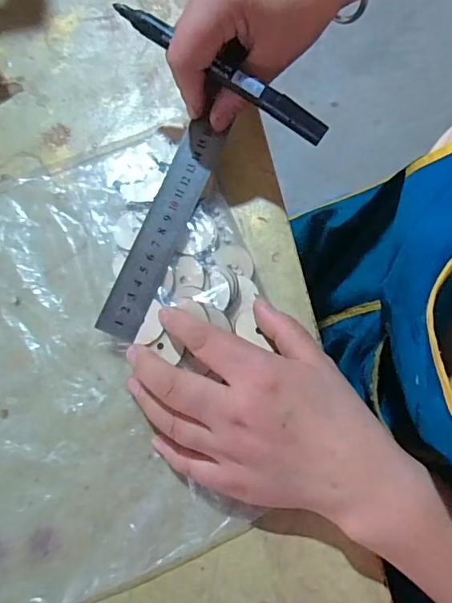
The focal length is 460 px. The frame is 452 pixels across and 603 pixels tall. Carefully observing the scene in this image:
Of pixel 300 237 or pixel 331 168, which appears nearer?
pixel 300 237

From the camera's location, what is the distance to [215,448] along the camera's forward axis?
0.893ft

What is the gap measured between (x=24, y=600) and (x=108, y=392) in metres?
0.136

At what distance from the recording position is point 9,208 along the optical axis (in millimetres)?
351

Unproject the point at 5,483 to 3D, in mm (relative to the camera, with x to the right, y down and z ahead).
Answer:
(-148, 122, 310)

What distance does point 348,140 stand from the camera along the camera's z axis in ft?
3.857

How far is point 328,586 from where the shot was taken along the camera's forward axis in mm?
294

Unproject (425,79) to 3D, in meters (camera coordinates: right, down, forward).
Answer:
(0.504, -0.561, 1.173)

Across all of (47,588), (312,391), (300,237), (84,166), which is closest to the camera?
(312,391)

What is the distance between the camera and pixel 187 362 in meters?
0.312

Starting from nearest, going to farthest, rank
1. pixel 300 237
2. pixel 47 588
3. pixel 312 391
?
pixel 312 391 → pixel 47 588 → pixel 300 237

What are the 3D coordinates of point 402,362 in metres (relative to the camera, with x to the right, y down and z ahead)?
(0.117, 0.040, 0.306)

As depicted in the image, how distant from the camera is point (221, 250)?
0.338 meters

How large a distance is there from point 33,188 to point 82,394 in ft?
0.533

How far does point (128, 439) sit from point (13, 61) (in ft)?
1.042

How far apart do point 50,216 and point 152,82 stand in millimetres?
138

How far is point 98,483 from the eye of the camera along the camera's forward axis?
309mm

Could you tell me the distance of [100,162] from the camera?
359 mm

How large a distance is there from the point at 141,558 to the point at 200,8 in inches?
13.39

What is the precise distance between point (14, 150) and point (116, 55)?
0.377 feet

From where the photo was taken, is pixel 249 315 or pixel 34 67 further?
pixel 34 67

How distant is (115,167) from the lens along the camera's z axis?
35.6 cm

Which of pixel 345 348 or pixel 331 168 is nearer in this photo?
pixel 345 348
